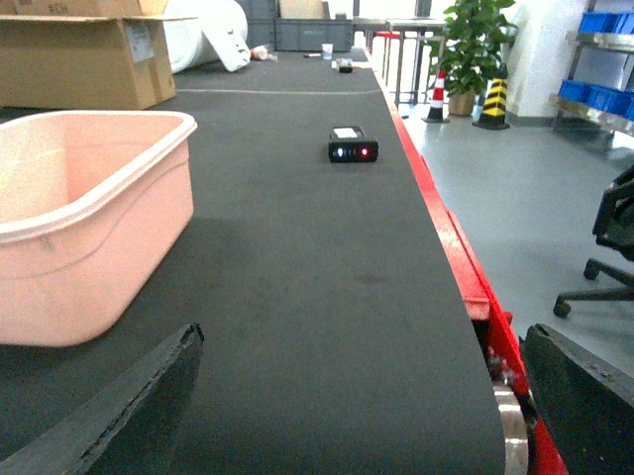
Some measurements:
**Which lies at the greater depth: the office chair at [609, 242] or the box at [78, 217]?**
the office chair

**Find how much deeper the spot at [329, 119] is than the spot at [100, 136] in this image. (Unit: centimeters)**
around 59.2 centimetres

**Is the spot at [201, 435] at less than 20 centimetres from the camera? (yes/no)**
no

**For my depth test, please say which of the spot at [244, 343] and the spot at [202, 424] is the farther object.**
the spot at [244, 343]

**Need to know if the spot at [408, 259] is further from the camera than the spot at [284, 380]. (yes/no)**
yes

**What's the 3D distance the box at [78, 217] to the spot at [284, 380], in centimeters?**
around 20.6 centimetres

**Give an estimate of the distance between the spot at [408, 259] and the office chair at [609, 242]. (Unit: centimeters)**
around 145.5 centimetres

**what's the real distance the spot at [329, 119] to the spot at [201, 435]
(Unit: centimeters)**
around 97.5 centimetres

